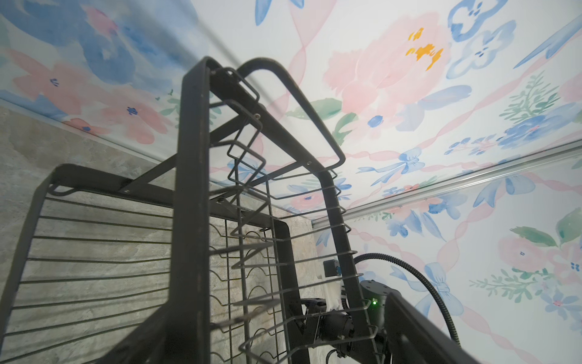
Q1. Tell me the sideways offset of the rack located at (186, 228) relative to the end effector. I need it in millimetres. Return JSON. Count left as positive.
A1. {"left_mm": 37}

